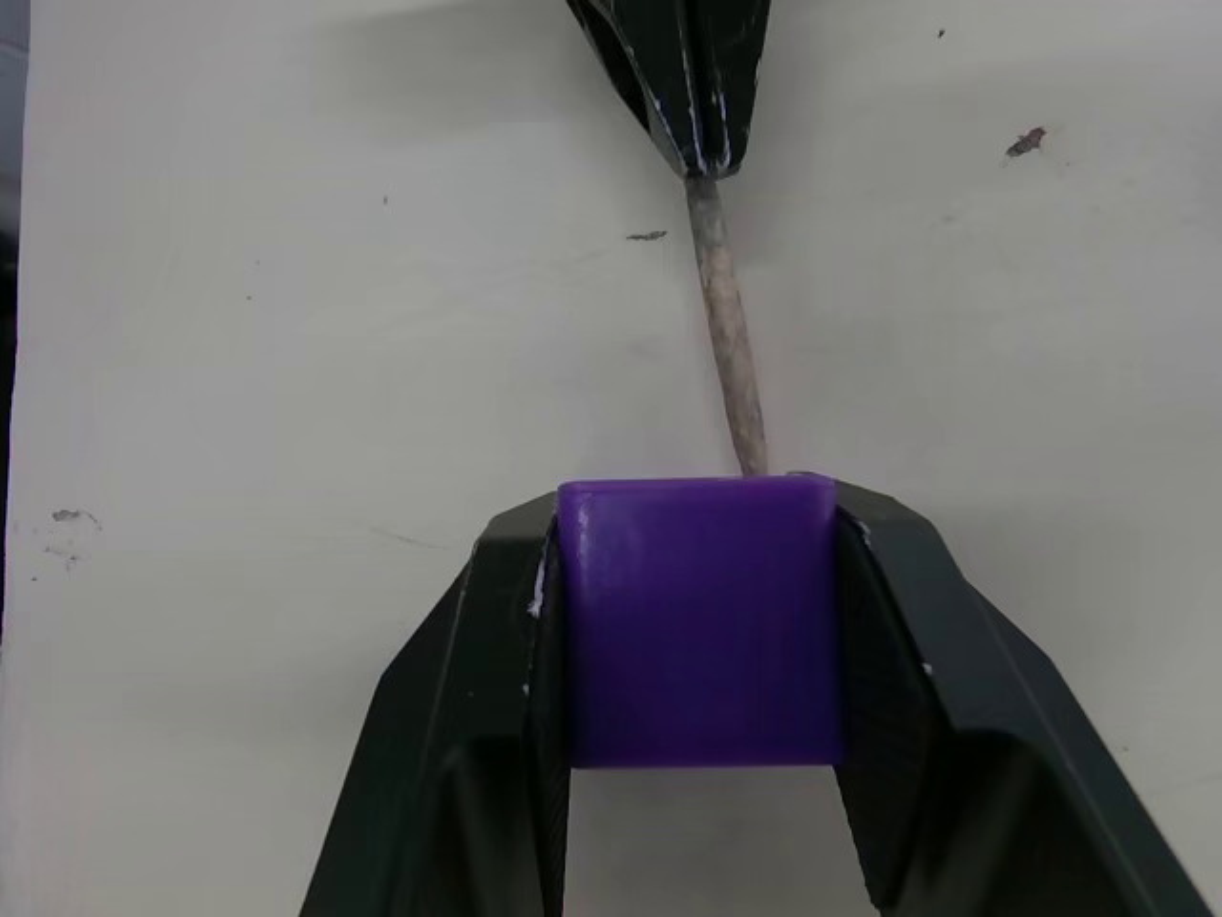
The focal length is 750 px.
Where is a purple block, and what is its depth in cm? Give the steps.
Pixel: (697, 581)
Edges: (696, 480), (703, 765)
Span in pixels = √((703 - 696)² + (765 - 480)²) = 285 px
Real span ≈ 2.9 cm
Distance from the camera = focal length × real span / span in pixels = 750 × 2.9 / 285 = 7.6 cm
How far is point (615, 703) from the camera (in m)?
0.07
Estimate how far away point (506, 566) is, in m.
0.07
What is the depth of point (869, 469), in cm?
10.2
